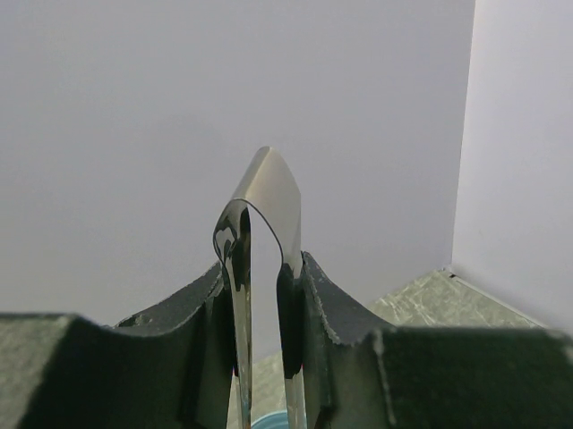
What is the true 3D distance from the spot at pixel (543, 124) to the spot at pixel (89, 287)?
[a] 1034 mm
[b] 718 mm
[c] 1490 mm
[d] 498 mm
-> [b] 718 mm
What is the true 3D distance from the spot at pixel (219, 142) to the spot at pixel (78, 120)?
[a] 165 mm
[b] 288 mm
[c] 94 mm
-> [a] 165 mm
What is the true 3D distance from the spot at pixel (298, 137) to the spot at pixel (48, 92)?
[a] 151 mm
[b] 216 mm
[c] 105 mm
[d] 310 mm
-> [d] 310 mm
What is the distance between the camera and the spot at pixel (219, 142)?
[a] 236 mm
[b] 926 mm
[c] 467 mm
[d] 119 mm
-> [c] 467 mm
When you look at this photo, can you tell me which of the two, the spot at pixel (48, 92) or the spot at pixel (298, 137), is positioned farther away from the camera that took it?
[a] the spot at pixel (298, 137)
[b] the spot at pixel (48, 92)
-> [a] the spot at pixel (298, 137)
